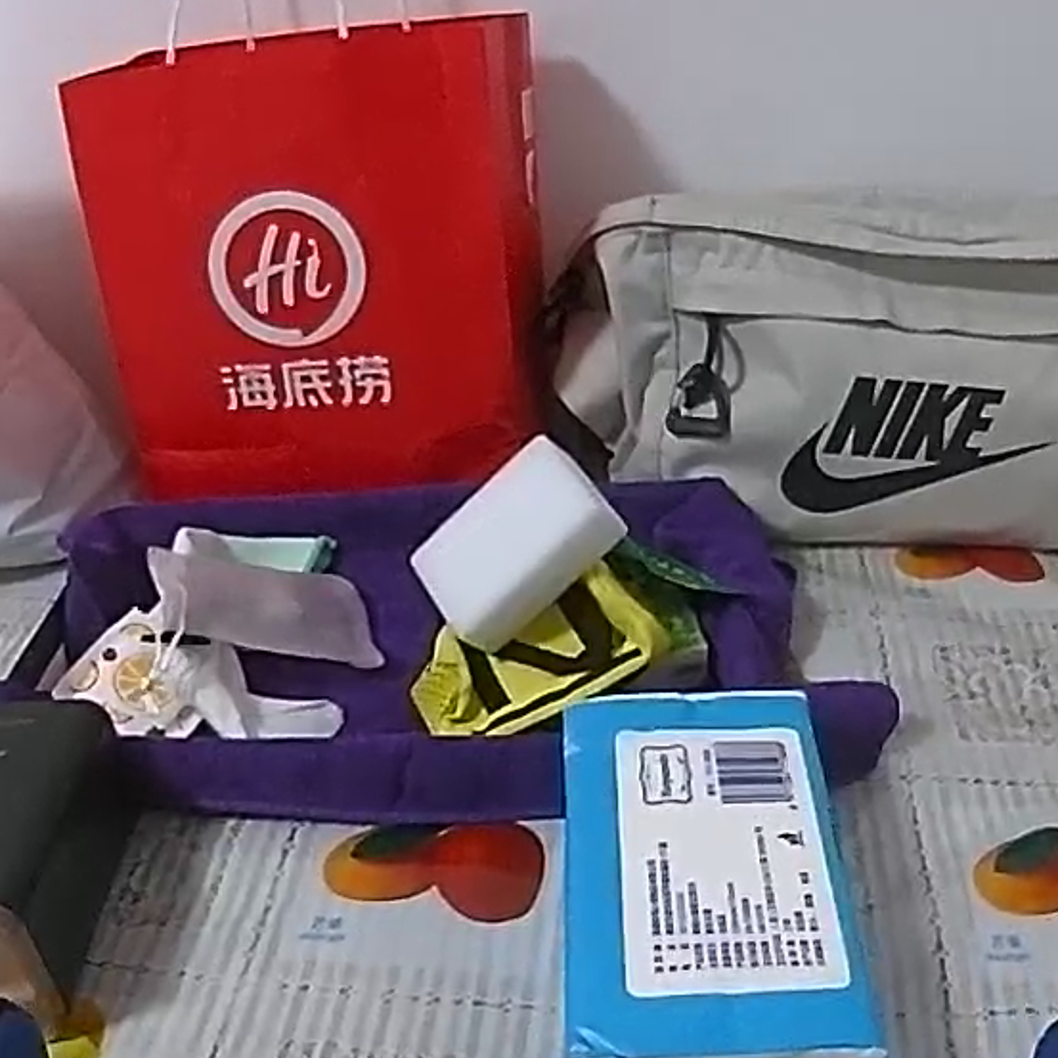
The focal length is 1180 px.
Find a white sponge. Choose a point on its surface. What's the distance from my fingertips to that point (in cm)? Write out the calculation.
Where the fingertips would meet: at (551, 999), depth ≈ 12.9 cm
White sponge: at (519, 542), depth ≈ 48.1 cm
Ahead = object depth - fingertip depth = 48.1 - 12.9 = 35.2 cm
Right of the fingertips ≈ -1.0 cm
Down from the fingertips ≈ -9.1 cm
Distance = √(ahead² + right² + down²) = √(35.2² + (-1.0)² + (-9.1)²) = 36.4 cm
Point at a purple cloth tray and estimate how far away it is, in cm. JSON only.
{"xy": [289, 781], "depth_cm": 45.3}
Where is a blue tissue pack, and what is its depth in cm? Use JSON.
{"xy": [720, 905], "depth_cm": 34.4}
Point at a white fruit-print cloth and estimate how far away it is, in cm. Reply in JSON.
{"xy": [175, 676], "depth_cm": 49.7}
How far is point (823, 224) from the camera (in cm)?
56.0
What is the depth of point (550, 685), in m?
0.48
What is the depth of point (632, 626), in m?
0.48
